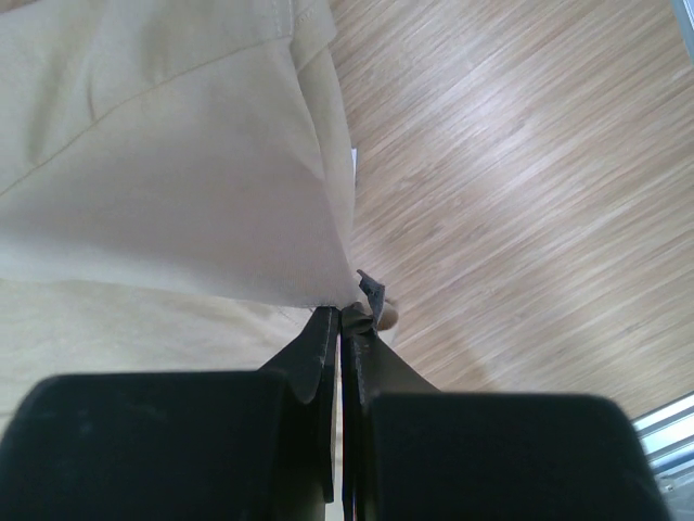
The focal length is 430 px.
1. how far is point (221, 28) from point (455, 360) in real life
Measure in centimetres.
The distance is about 24.0 cm.
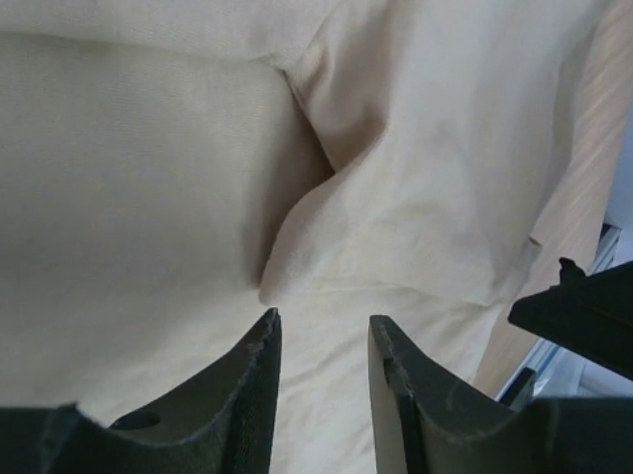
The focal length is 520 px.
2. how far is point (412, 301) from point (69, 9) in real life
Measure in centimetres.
The distance is about 19.1 cm.
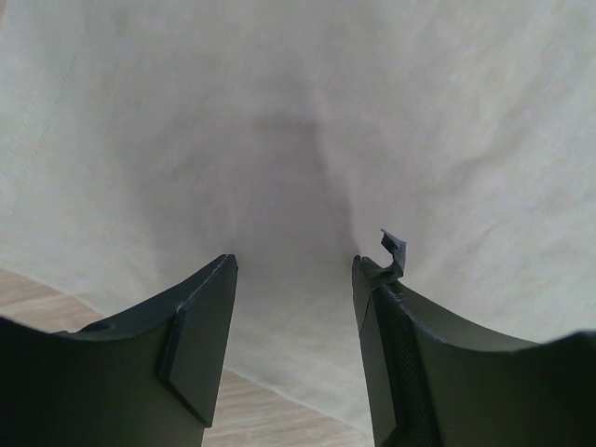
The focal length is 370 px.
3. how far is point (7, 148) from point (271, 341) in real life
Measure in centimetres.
The distance is about 13.2 cm.
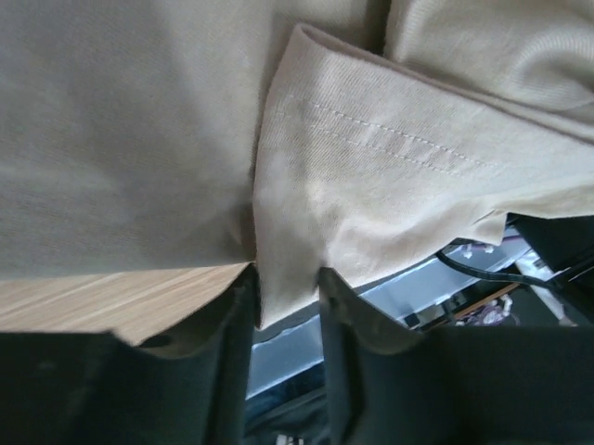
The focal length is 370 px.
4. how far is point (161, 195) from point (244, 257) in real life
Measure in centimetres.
The distance is about 3.9 cm.
